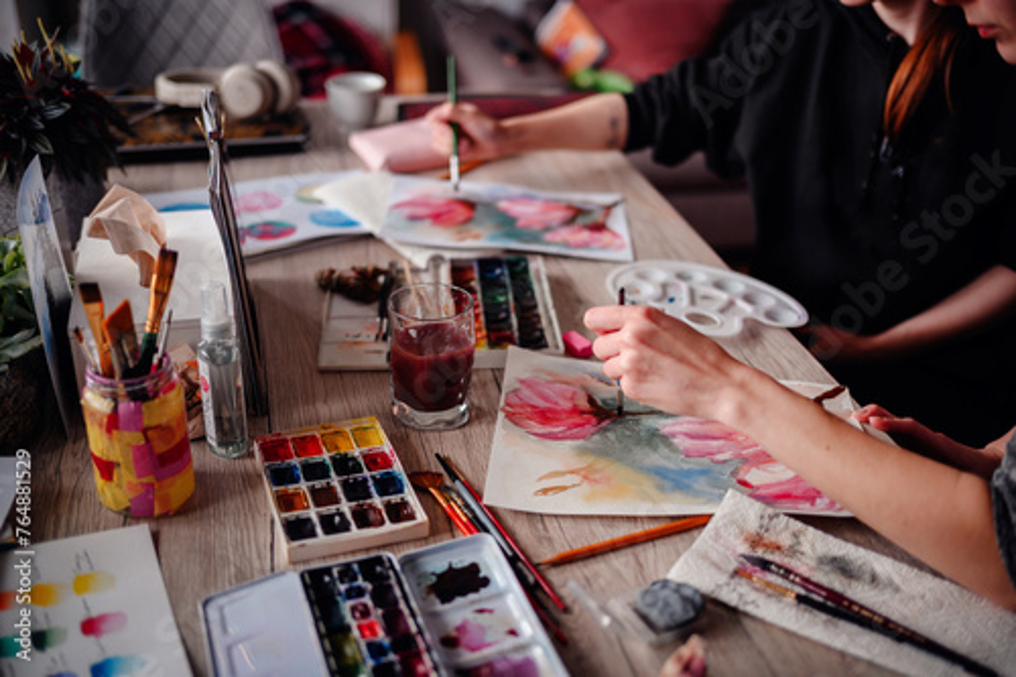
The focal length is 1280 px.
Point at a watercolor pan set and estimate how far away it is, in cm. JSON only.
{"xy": [385, 621], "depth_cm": 83.3}
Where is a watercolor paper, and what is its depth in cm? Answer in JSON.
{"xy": [622, 450], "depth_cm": 101.7}
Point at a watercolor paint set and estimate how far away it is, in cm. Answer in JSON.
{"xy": [492, 310], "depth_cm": 120.8}
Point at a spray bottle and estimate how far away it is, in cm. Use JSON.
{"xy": [220, 377], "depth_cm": 95.9}
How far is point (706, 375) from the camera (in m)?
0.960
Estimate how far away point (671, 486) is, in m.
0.978
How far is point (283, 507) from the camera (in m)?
0.921
